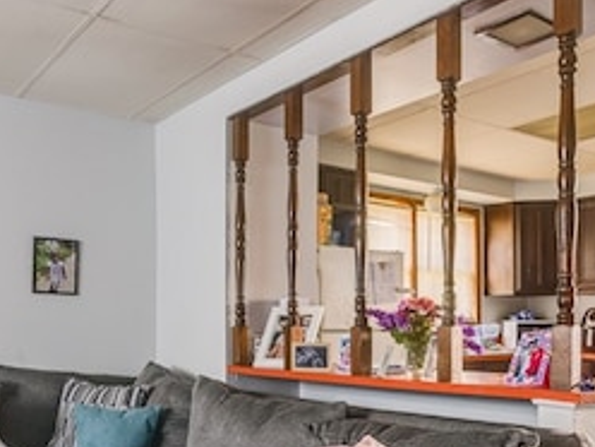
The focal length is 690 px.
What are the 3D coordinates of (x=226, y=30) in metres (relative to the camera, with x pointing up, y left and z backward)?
(0.85, 0.32, -3.37)

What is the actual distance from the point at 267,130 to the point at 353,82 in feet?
3.40

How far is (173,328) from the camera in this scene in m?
4.39

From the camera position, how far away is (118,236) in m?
4.53

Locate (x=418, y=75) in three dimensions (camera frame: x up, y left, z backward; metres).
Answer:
(0.66, -0.57, -3.37)

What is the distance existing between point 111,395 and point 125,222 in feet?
4.36

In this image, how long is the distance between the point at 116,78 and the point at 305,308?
64.1 inches

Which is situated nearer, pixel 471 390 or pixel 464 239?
pixel 471 390

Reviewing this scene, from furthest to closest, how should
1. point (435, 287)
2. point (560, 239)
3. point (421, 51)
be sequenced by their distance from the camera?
point (435, 287) → point (421, 51) → point (560, 239)

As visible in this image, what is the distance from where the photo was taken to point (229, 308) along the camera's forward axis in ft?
12.6

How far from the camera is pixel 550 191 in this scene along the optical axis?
6538 mm

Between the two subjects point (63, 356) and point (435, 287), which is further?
point (435, 287)

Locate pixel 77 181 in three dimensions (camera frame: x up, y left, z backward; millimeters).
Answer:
(228, 1356, -4444)

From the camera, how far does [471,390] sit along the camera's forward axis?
2.33 m

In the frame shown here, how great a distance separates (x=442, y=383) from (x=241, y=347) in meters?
1.51

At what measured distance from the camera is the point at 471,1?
2.64 m

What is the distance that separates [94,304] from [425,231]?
115 inches

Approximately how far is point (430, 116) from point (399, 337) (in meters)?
2.15

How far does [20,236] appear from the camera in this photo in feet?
13.8

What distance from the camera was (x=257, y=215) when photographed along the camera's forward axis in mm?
4018

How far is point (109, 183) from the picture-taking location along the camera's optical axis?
4.54 m

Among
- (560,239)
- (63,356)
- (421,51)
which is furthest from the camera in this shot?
(63,356)

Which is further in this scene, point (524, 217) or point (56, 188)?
point (524, 217)
